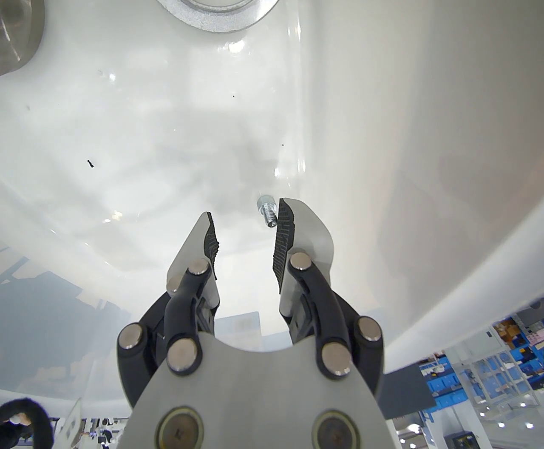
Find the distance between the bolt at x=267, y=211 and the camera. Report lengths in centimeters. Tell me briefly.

The depth of the bolt at x=267, y=211 is 13.8 centimeters.

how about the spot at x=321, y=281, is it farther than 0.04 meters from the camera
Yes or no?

Yes.

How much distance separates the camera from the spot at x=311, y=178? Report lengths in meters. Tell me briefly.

In this image, the depth of the spot at x=311, y=178 is roughly 0.131 meters.

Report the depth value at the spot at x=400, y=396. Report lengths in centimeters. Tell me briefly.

From where the picture was taken, the spot at x=400, y=396 is about 66.0 centimeters away.

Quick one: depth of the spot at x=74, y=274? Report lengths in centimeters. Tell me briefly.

The spot at x=74, y=274 has a depth from the camera of 17.3 centimeters.

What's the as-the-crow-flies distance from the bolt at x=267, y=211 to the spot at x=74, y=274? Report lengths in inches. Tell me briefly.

The bolt at x=267, y=211 and the spot at x=74, y=274 sit about 7.0 inches from each other.

